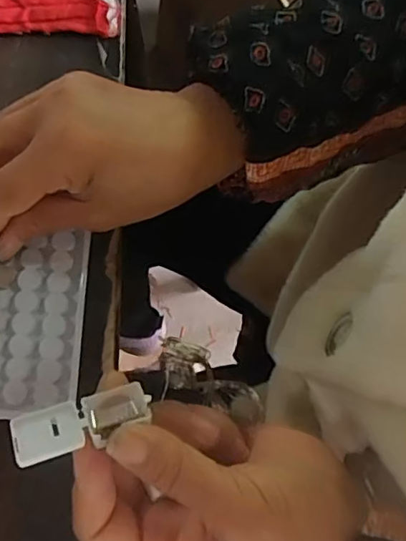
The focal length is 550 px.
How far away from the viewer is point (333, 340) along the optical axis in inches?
11.33

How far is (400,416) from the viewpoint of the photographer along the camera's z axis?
0.236 m

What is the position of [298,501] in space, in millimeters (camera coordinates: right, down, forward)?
(36, 89, 232)

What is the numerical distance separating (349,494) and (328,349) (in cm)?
6.8

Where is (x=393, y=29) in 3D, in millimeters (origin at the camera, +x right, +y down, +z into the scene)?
(95, -123, 283)

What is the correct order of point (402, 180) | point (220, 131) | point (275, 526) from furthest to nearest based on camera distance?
point (402, 180) > point (220, 131) > point (275, 526)

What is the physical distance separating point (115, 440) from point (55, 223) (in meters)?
0.107

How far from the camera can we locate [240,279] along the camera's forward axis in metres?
0.463

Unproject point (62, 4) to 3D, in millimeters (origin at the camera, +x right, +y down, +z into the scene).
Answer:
(-87, -167, 322)

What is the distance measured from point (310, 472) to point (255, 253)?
0.223 m

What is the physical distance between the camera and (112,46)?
326 mm

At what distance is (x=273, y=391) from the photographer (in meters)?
0.392

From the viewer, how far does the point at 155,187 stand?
0.252m

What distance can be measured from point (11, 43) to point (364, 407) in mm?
281

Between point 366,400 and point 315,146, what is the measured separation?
0.118 meters

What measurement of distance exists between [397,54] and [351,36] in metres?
0.027

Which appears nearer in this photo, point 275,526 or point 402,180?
point 275,526

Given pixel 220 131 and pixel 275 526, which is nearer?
pixel 275 526

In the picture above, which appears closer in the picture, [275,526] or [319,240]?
[275,526]

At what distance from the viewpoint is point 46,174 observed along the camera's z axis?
229 millimetres

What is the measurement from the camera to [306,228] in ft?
1.431

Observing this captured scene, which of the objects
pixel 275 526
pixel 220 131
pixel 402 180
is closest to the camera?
pixel 275 526

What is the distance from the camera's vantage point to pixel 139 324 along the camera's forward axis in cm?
78.6
